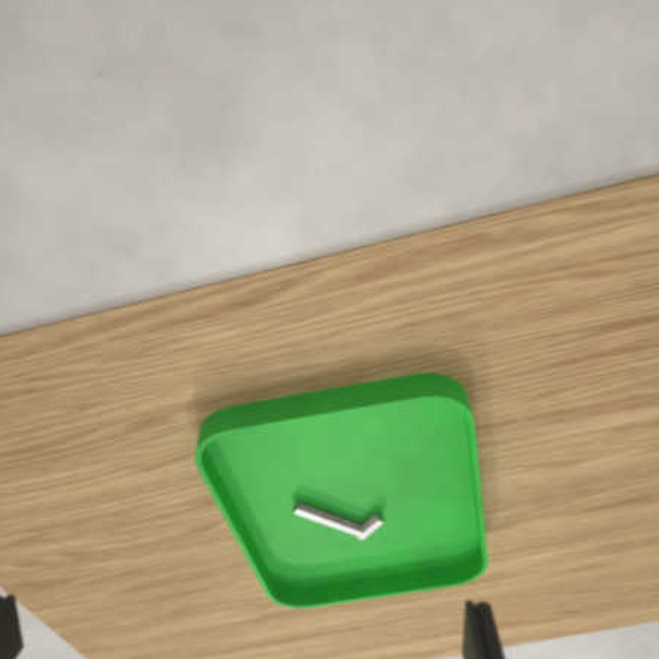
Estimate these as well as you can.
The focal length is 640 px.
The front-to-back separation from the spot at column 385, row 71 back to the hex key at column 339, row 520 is 148 millimeters.
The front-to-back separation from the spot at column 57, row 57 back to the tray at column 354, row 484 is 140 millimeters.
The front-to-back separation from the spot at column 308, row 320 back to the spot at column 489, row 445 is 57 millimeters.
